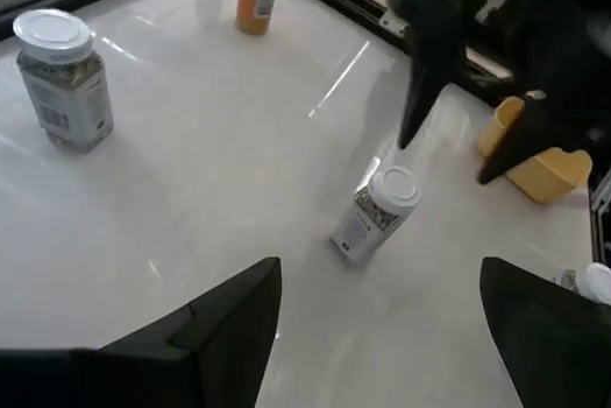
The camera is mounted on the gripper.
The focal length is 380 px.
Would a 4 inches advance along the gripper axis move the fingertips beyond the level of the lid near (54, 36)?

No

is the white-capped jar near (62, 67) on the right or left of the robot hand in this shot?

left

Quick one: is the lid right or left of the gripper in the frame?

left

